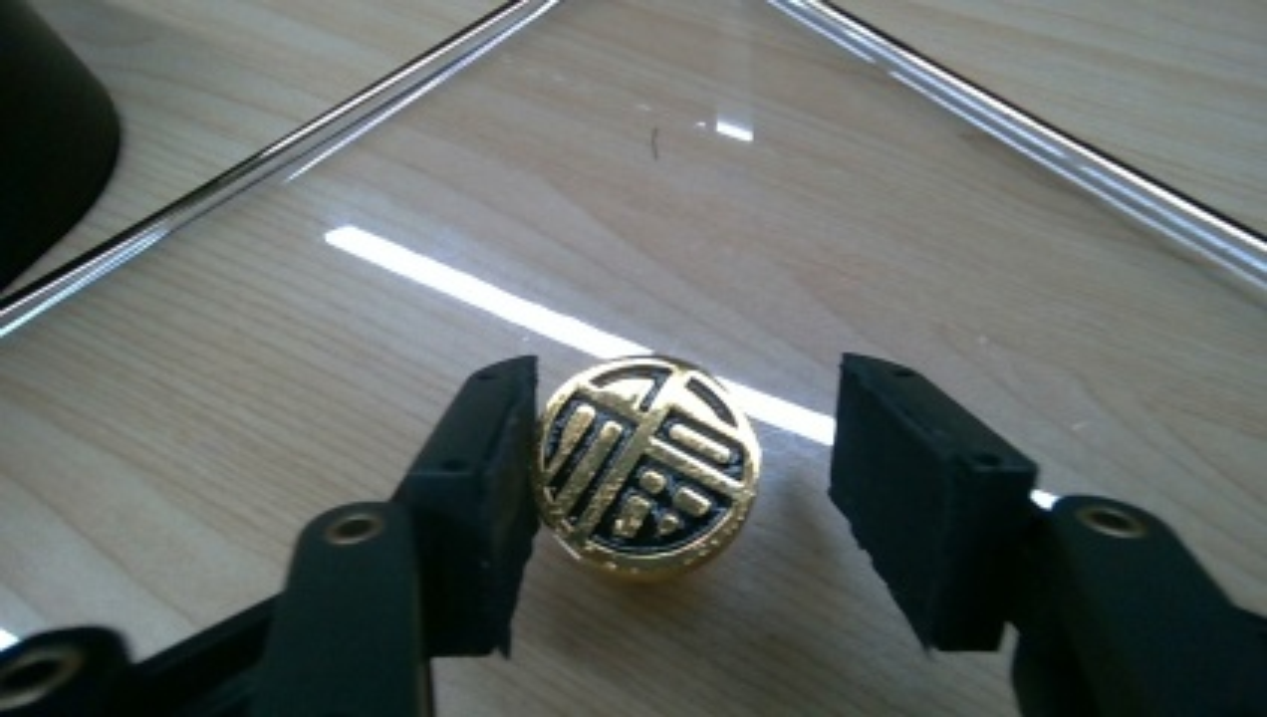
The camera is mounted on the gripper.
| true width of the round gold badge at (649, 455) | 3.0 cm. |
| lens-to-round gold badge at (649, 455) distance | 9.0 cm. |
